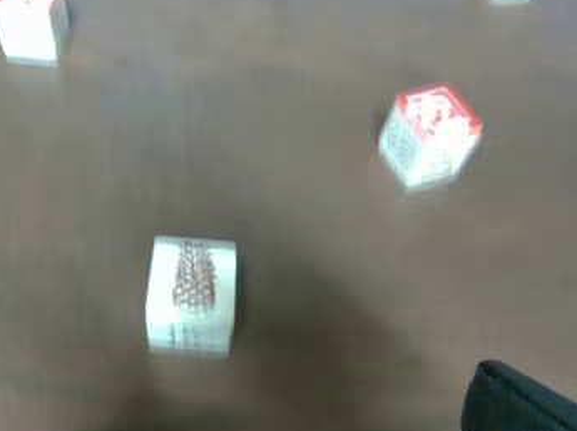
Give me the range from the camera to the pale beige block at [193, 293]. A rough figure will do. 7 in.
